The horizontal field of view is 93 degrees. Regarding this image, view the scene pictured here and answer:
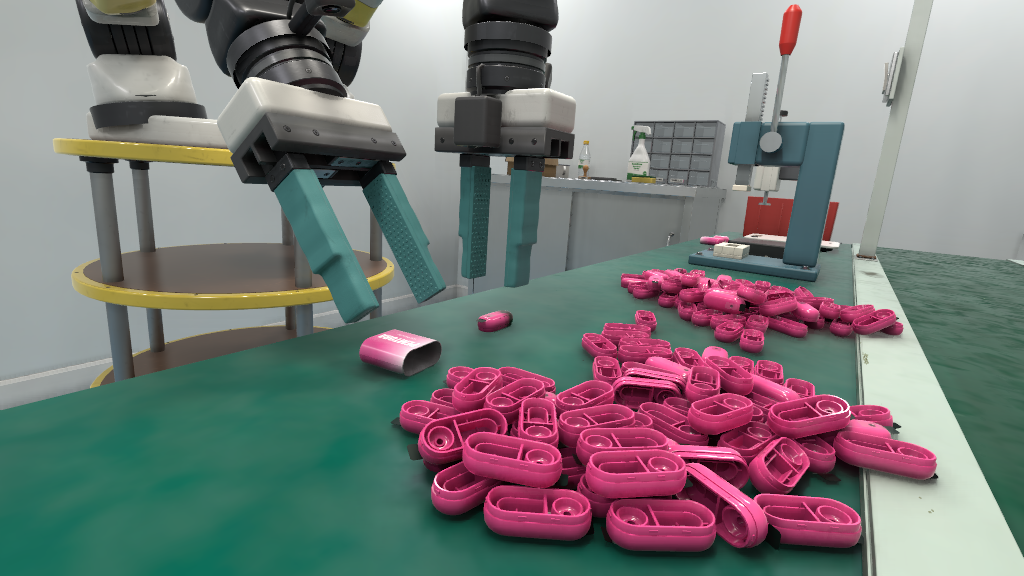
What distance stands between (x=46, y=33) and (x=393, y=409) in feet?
7.138

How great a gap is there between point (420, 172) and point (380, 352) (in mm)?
2917

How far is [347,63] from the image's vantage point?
0.880 m

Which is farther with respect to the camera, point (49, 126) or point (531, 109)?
point (49, 126)

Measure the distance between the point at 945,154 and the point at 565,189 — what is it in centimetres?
155.4

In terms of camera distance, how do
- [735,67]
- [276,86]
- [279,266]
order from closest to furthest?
1. [276,86]
2. [279,266]
3. [735,67]

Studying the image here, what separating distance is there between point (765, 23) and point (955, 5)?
26.59 inches

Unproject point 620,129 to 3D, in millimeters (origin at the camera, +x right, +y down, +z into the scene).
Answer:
(608, -888, 2731)

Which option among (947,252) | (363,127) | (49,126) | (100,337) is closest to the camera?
(363,127)

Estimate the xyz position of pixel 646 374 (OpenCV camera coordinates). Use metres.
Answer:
(0.083, 0.054, 0.302)

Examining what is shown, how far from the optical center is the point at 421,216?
3164mm

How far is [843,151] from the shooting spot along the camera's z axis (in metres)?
2.176

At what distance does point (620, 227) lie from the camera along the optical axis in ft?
7.367

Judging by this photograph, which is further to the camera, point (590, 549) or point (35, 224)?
point (35, 224)

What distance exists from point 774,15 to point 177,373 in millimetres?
2741

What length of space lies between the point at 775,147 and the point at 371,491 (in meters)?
0.818

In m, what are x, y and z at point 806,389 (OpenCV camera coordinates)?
(0.191, 0.066, 0.317)

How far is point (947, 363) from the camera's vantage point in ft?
1.359

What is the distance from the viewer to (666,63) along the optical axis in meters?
2.543

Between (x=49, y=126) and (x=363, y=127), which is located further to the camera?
(x=49, y=126)

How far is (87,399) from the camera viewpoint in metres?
0.262

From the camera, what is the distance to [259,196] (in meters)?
2.274

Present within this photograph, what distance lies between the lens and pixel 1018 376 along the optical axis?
1.290ft
